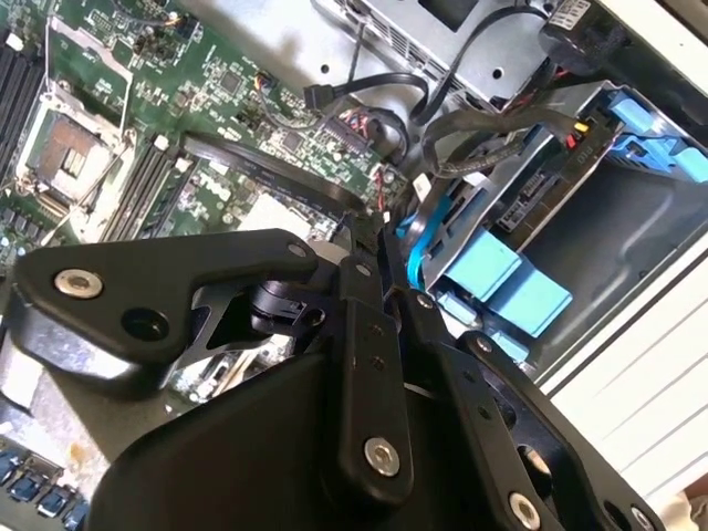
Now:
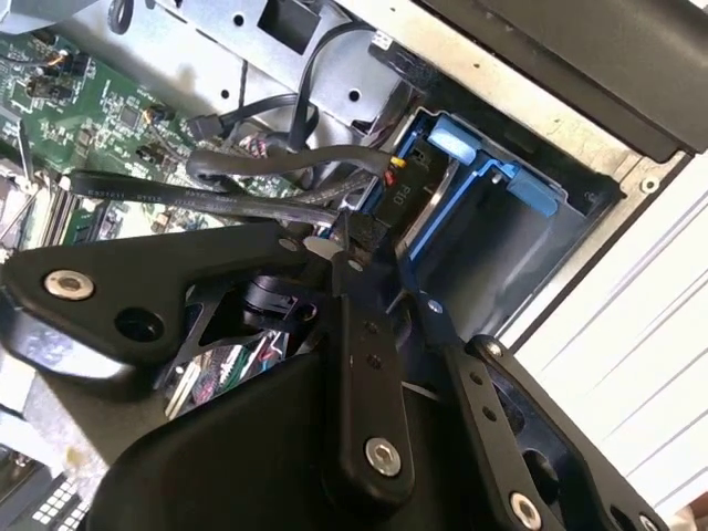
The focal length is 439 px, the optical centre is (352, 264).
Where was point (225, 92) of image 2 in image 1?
[325, 67]
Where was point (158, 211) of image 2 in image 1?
[244, 178]
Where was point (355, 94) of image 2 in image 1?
[498, 73]
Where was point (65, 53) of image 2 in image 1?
[175, 15]
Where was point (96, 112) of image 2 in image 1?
[197, 75]
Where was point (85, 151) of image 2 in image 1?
[179, 112]
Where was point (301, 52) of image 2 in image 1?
[455, 30]
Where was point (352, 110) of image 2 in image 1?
[493, 86]
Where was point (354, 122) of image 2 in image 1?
[492, 98]
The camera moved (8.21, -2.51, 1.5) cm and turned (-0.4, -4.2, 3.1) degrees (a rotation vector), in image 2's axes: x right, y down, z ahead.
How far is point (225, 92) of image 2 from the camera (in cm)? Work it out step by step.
Match in image 1: (325, 67)
Lens distortion: small
Corrected for the turn = (325, 67) rotated by (0.4, 4.2, -3.1) degrees = (346, 65)
Shift in x = 346 − 225 = 121 px
Pixels from centre = 346 − 352 = -6 px
Depth = (focal length × move right − pixels from centre × move ahead) ÷ shift = (439 × 8.21 − (-6) × 1.5) ÷ 121 = (3604.19 − (-9)) ÷ 121 = 3613.19 ÷ 121 = 29.9 cm
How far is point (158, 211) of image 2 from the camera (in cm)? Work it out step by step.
Match in image 1: (244, 178)
Lens distortion: small
Corrected for the turn = (244, 178) rotated by (0.4, 4.2, -3.1) degrees = (273, 181)
Shift in x = 273 − 158 = 115 px
Pixels from centre = 273 − 352 = -79 px
Depth = (focal length × move right − pixels from centre × move ahead) ÷ shift = (439 × 8.21 − (-79) × 1.5) ÷ 115 = (3604.19 − (-118.5)) ÷ 115 = 3722.69 ÷ 115 = 32.4 cm
